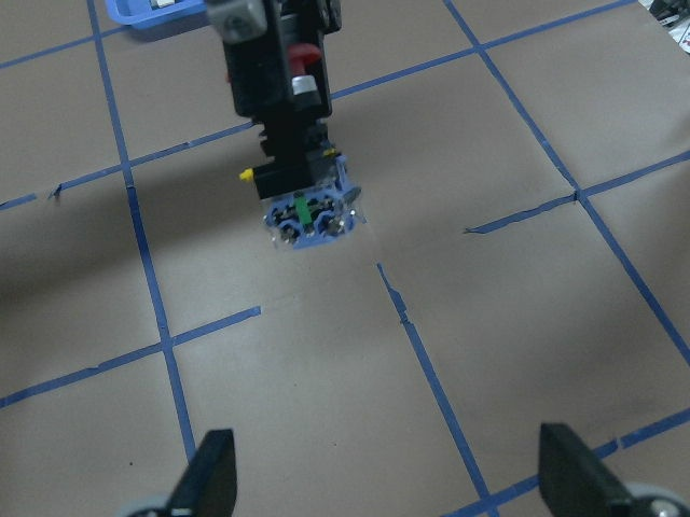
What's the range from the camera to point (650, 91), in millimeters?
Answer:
612 millimeters
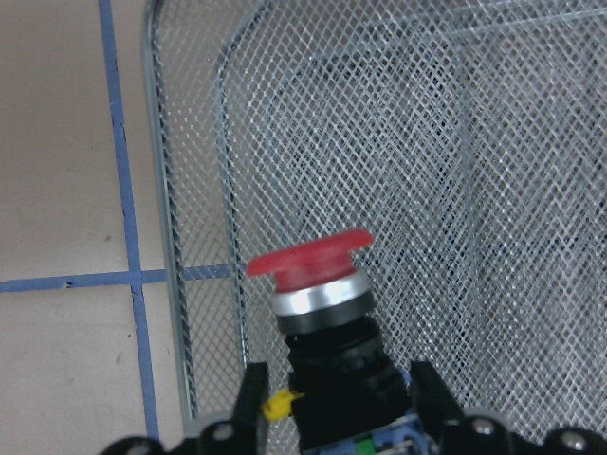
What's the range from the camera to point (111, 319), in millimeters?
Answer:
349 millimeters
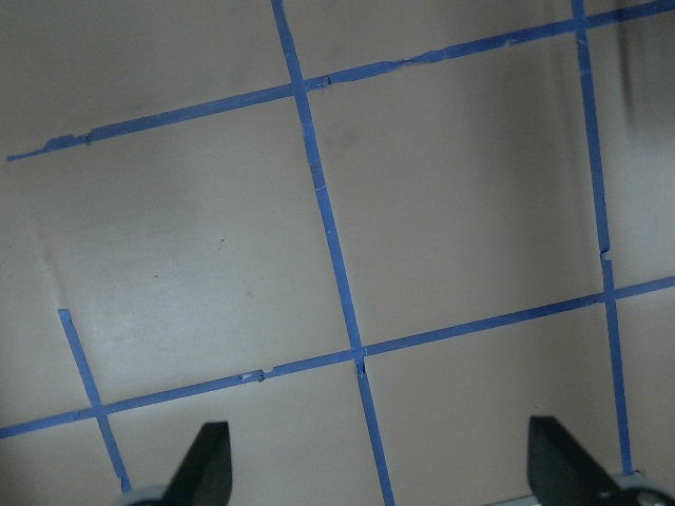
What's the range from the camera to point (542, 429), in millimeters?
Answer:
135 millimeters
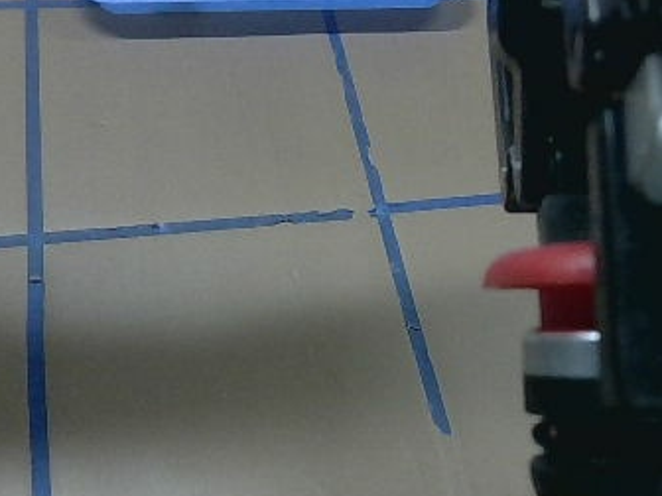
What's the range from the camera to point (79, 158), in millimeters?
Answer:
688 millimeters
